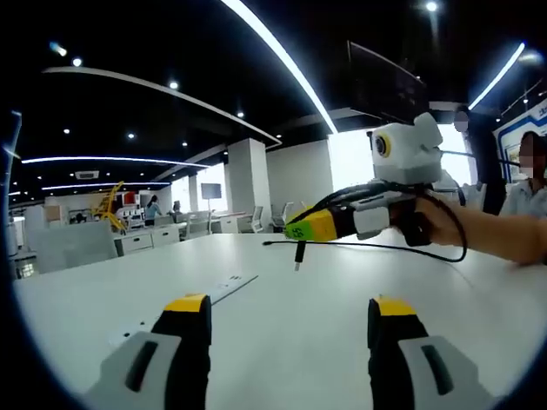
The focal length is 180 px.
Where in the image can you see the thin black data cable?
(368, 246)

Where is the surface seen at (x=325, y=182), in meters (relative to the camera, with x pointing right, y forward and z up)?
(1.372, 4.688, 0.592)

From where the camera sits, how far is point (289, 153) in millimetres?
5254

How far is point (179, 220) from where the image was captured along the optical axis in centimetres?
413.4

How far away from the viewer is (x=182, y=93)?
2170 millimetres

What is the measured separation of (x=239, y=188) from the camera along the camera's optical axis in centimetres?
451.9

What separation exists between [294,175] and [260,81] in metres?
3.048

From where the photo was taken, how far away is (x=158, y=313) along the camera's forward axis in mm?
196

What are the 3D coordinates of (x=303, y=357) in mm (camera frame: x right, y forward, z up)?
(24, 120, -136)

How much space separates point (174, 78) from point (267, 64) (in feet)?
4.672

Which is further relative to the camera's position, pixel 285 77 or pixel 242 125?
pixel 242 125

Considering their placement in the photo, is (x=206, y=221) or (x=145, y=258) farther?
(x=206, y=221)

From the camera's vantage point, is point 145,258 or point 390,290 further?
point 145,258

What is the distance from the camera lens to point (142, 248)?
168.0 centimetres

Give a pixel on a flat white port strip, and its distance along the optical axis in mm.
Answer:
(229, 287), 294 mm

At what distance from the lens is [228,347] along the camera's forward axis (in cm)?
14.1

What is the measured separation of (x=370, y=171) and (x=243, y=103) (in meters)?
3.236

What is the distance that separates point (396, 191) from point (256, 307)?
0.746ft

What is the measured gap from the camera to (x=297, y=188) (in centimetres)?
514.0
